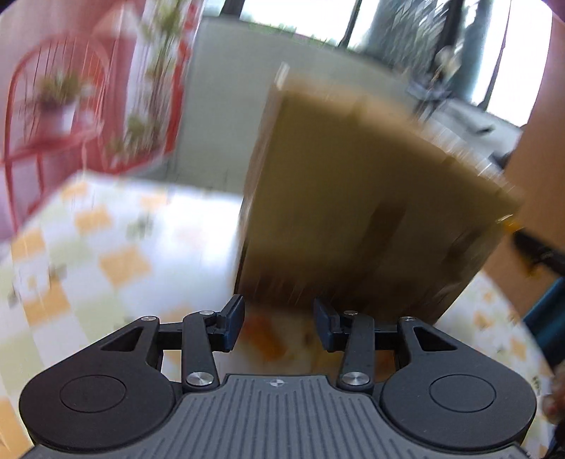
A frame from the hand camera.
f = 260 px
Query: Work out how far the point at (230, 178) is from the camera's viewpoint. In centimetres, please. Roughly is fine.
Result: It's 146 cm away.
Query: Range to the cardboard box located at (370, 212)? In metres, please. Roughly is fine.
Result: I'd estimate 0.17 m.
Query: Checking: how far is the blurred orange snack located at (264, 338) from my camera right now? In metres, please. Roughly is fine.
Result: It's 0.22 m away.
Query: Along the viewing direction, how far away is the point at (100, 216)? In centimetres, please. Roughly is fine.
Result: The depth is 28 cm.
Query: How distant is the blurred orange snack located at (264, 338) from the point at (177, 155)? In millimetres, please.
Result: Looks like 1331 mm.
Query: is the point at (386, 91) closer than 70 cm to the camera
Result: no
